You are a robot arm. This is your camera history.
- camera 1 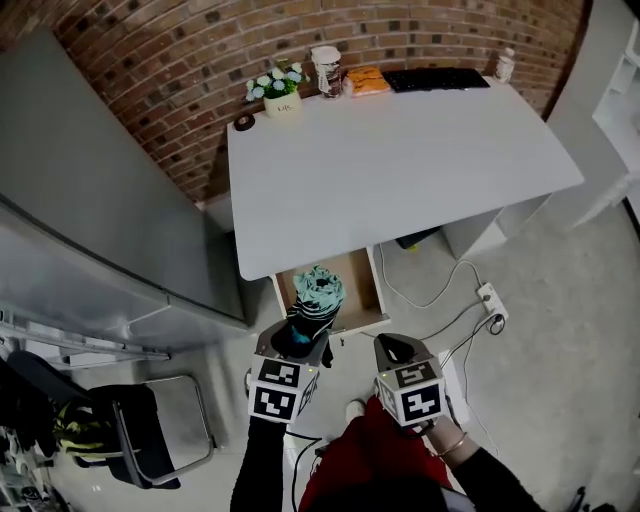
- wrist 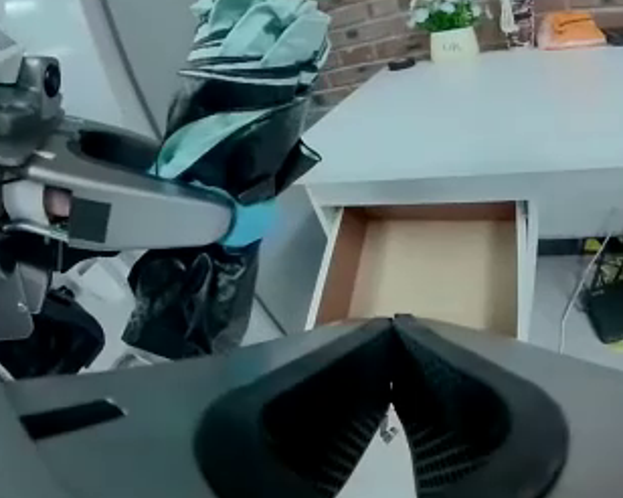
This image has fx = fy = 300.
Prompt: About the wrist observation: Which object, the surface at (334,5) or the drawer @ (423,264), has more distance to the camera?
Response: The surface at (334,5).

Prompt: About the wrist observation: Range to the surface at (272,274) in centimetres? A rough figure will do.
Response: 86 centimeters.

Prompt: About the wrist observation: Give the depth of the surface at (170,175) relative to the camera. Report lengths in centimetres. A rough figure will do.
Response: 15 centimeters.

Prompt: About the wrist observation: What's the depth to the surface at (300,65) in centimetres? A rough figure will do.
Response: 13 centimeters.

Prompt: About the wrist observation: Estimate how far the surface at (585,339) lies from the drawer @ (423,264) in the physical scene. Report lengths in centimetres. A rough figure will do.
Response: 63 centimeters.

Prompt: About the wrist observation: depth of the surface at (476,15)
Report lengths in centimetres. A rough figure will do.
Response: 49 centimeters.

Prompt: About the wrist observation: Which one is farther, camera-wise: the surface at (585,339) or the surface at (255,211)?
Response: The surface at (585,339).

